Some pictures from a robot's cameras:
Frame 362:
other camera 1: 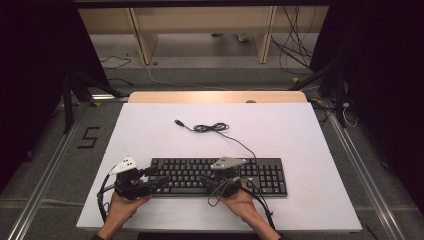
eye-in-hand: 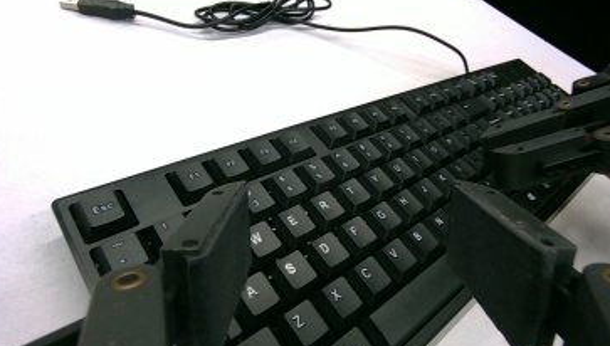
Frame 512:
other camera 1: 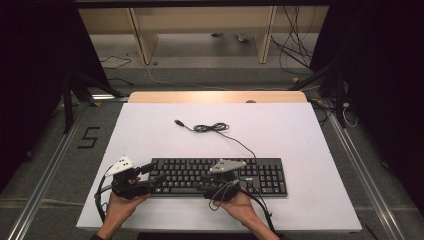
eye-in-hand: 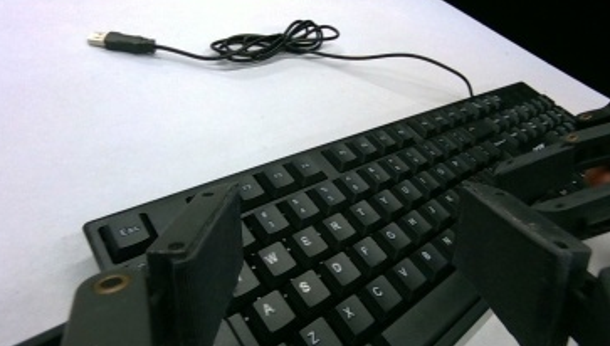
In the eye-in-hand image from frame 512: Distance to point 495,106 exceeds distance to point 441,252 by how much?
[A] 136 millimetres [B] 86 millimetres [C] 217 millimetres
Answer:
[A] 136 millimetres
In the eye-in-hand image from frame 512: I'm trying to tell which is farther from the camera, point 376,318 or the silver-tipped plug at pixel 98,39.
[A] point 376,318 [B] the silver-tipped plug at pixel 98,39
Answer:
[B] the silver-tipped plug at pixel 98,39
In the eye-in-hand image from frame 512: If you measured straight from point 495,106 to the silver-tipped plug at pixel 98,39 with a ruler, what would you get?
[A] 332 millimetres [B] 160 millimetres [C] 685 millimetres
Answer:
[A] 332 millimetres
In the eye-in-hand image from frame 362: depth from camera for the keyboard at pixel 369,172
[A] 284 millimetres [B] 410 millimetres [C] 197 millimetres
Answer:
[C] 197 millimetres
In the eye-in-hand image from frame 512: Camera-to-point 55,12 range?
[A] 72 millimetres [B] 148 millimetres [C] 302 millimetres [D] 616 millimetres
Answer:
[C] 302 millimetres
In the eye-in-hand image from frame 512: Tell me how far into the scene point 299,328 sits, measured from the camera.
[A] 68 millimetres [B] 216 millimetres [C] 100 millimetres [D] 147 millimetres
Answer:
[D] 147 millimetres
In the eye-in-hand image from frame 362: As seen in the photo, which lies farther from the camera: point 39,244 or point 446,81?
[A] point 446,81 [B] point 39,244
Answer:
[A] point 446,81
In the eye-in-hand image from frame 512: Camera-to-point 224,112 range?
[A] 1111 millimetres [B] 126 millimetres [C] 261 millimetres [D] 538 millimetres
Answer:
[C] 261 millimetres
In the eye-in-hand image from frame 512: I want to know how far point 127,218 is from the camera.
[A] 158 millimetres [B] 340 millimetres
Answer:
[A] 158 millimetres
